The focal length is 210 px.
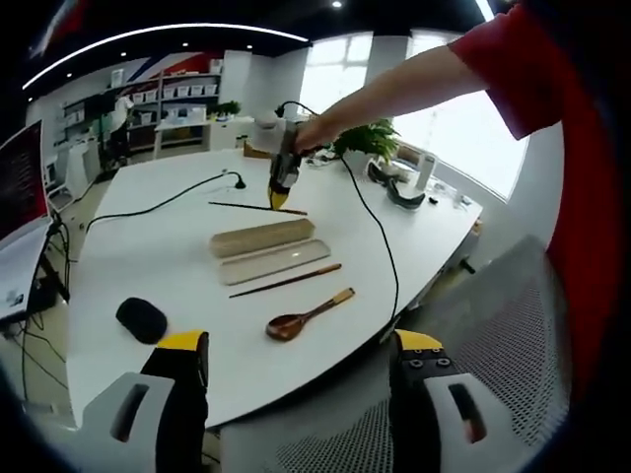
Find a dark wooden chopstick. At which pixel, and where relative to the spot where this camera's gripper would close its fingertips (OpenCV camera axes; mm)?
[286,282], offset (-36, 30, 251)

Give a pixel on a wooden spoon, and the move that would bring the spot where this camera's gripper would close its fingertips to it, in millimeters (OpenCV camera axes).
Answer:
[308, 317], offset (3, 75, 190)

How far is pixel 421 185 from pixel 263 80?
238.67 inches

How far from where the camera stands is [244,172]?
2.637ft

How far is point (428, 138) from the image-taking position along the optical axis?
2.159 meters

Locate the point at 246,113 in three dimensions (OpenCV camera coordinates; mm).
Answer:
(-1776, -3650, 5151)

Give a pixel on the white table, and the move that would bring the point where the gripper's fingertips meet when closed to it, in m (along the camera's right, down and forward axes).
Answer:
(148, 256), offset (-0.335, -0.012, 0.224)

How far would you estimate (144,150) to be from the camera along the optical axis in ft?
12.419

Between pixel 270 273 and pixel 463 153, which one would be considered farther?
pixel 463 153

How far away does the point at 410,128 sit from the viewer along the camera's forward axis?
232.0cm

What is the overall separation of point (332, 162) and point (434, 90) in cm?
98.9

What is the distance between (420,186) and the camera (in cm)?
116.4

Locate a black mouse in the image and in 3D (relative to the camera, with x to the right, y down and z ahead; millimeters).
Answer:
(141, 318), at (-244, 118, 217)

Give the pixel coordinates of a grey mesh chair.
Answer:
[493,325]

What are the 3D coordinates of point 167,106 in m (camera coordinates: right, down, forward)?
(-3.851, -3.607, 3.884)

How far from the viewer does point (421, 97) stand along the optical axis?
9.08 inches

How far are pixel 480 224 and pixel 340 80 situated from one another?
3459 mm

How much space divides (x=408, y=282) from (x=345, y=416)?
326 mm

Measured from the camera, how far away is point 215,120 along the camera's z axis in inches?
109.13

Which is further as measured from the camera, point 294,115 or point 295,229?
point 294,115

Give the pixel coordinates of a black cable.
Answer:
[168,200]

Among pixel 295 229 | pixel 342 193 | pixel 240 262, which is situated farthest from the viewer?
pixel 342 193

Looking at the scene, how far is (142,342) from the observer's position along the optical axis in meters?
0.210
